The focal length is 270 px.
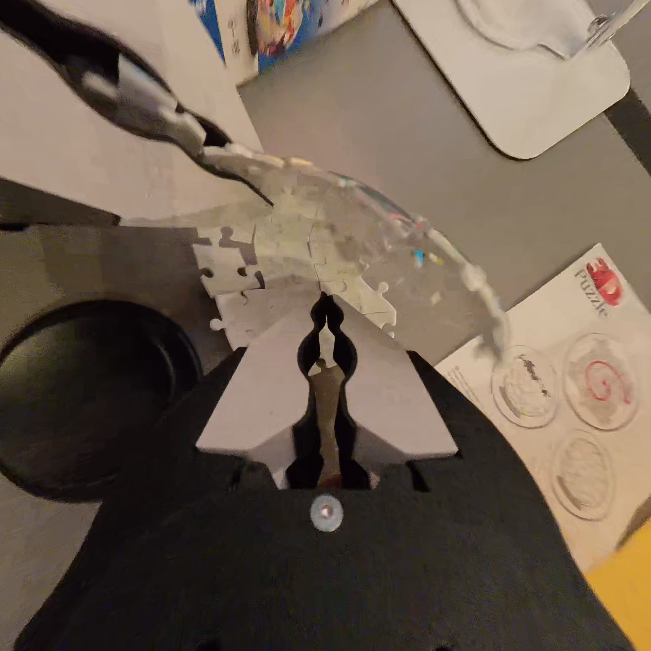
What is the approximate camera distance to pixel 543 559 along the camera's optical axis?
47 mm

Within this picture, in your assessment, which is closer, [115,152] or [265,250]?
[115,152]

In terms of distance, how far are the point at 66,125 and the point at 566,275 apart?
265 mm

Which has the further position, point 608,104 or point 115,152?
point 608,104

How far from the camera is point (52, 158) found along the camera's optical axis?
6.4cm

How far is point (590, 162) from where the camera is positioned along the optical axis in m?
0.216

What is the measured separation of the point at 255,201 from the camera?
0.105 meters

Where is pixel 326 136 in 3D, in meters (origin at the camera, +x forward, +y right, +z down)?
(0.175, 0.001, -0.121)

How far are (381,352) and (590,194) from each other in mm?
245

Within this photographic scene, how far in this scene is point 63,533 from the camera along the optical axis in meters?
0.121

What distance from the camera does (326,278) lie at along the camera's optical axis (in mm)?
147

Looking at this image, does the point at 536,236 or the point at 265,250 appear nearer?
the point at 265,250

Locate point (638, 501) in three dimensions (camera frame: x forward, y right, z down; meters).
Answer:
(0.176, 0.202, 0.114)

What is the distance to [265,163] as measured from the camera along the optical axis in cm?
8.4

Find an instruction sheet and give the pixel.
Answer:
(563, 405)

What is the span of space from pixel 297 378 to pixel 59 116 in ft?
0.280

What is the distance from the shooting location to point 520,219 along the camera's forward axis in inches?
7.68

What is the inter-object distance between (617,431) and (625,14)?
0.283 metres
